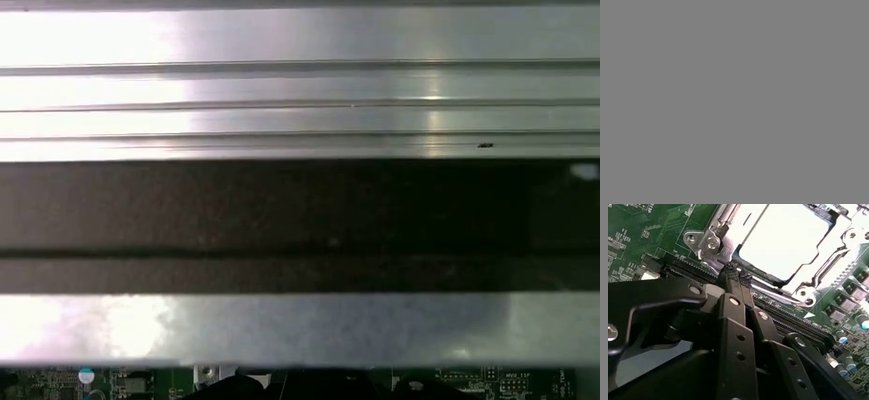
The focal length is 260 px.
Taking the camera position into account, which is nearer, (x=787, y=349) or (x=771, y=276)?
(x=787, y=349)

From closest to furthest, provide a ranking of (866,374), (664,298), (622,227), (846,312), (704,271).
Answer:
(664,298) < (622,227) < (704,271) < (846,312) < (866,374)

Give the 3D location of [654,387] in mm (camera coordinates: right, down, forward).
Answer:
(-21, 22, 66)

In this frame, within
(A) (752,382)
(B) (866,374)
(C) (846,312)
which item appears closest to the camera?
(A) (752,382)

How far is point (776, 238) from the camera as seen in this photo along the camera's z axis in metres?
0.157

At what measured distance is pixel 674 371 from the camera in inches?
2.90

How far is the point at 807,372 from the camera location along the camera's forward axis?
109 mm

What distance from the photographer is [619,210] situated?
0.483 feet

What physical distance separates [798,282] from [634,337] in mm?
118

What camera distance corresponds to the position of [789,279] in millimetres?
175

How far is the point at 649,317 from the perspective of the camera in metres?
0.091

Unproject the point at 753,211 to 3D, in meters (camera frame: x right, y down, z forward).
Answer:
(0.008, -0.050, 0.148)

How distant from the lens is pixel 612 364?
0.068 meters

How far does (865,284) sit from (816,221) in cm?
5.8

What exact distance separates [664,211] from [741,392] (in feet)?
0.395

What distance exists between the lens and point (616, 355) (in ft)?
0.217

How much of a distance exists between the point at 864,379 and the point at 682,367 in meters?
0.217

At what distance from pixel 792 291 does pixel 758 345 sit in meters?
0.083

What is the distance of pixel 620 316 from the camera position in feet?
0.248

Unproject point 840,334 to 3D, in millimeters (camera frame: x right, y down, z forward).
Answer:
(76, 25, 207)

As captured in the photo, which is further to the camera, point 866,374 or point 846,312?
point 866,374

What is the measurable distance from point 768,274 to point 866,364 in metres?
0.129

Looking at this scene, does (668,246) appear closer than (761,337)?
No
